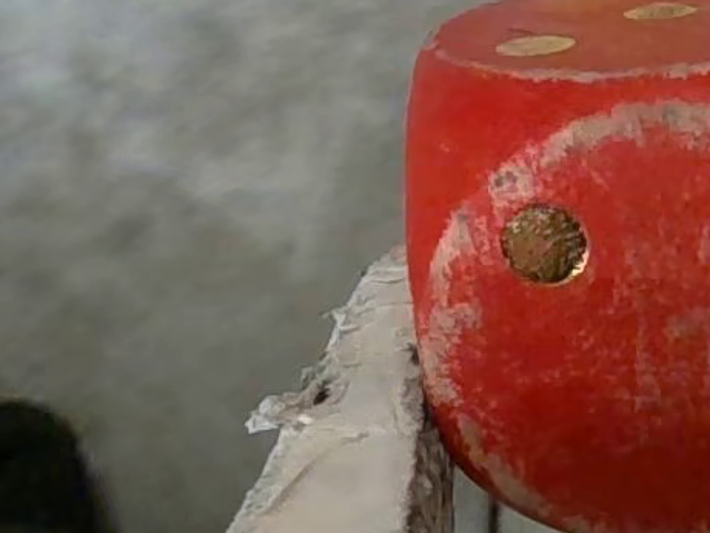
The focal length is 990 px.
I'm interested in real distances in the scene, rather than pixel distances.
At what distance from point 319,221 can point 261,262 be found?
3.6cm

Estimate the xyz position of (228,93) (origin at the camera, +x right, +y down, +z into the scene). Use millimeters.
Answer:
(-55, -80, 500)

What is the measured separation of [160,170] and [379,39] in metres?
0.12

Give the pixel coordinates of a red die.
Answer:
[681,248]

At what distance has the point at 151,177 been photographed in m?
0.52

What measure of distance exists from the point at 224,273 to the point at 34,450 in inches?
4.86

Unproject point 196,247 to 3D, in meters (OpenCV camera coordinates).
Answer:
(-0.073, -0.008, 0.518)

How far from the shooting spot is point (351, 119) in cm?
48.5

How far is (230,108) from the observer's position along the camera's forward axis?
1.644 ft

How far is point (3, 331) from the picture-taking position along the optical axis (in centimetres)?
55.5

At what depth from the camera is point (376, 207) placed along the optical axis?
1.604 feet

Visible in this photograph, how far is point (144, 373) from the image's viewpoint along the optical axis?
21.16 inches

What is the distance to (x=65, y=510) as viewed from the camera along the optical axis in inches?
20.91

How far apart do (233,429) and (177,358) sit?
0.04 m

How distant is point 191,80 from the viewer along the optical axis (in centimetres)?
50.4
